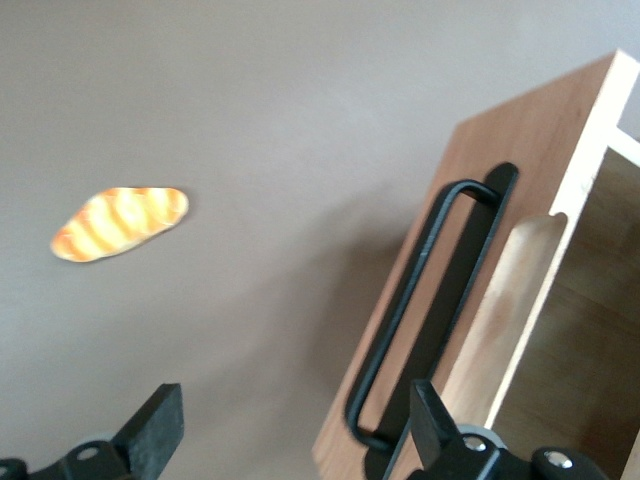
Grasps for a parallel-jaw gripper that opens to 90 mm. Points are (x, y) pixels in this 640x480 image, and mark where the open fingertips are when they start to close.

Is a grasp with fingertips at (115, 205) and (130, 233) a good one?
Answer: No

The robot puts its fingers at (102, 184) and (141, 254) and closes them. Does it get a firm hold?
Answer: Yes

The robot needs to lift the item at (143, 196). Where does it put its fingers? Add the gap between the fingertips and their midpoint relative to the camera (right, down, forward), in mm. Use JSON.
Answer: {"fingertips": [[100, 184], [144, 253]], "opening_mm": 85, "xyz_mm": [-213, -28, 411]}

